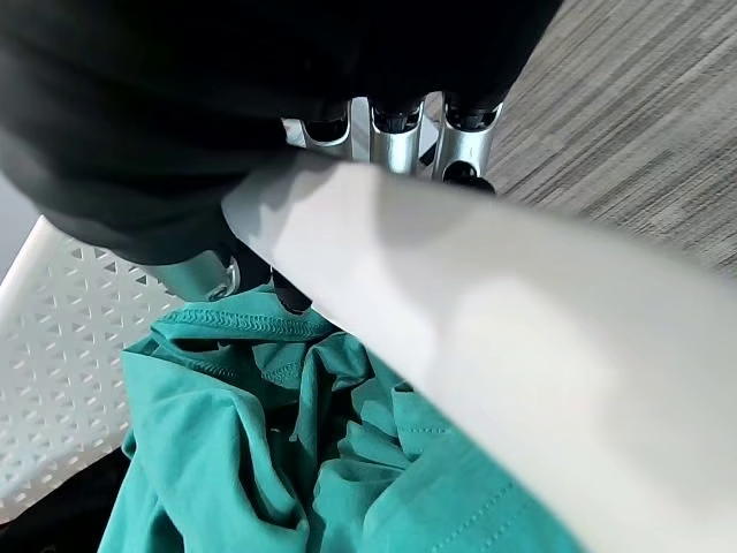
Prompt: How much distance separates the camera from pixel (451, 438)? Answer in a sentence.
Response: The depth of pixel (451, 438) is 90 mm.

Prompt: is pixel (714, 174) nearer to camera compared to pixel (456, 388)
Response: no

Prompt: What depth does the camera see pixel (375, 267) at? Answer in a sentence.
Response: From where the picture was taken, pixel (375, 267) is about 64 mm away.

